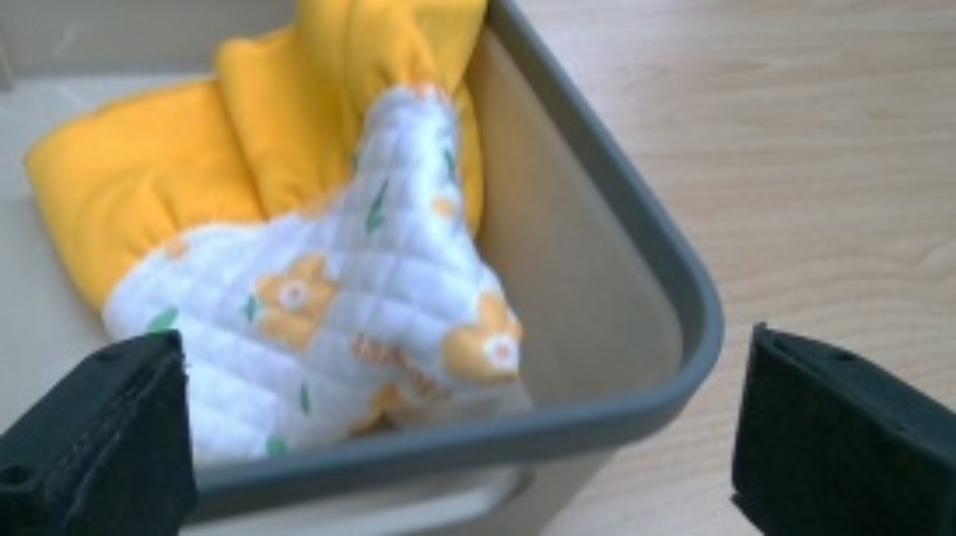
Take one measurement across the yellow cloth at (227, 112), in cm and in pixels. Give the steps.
Actual size: about 14.9 cm
Endpoints: (32, 153), (467, 63)
Apparent size = sqrt((467 - 32)^2 + (153 - 63)^2) = 444 px
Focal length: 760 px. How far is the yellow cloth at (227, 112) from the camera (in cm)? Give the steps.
Distance = focal length * actual size / apparent size = 760 * 14.9 / 444 = 25.5 cm
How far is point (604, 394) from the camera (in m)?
0.21
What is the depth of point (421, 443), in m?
0.14
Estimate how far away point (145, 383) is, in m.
0.09
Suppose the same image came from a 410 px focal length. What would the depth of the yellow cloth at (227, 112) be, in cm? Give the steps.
Distance = focal length * actual size / apparent size = 410 * 14.9 / 444 = 13.8 cm
